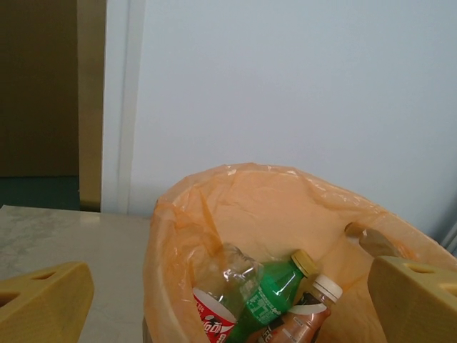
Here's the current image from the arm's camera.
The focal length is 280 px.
Q: Which item is closer to the fingertips of the robot's gripper, the bottle at pixel (298, 325) or the red label at pixel (218, 328)?
A: red label
Q: left or right: which way must the orange bag at pixel (273, 211) be moved to line up with the gripper?
A: left
Q: Image-space vertical direction of the red label at pixel (218, 328) relative to the orange bag at pixel (273, 211): up or down?
A: down
Q: Can you tell me whether moving the gripper 9 cm forward would leave its fingertips short of the orange bag at pixel (273, 211)? (Y/N)
A: Y
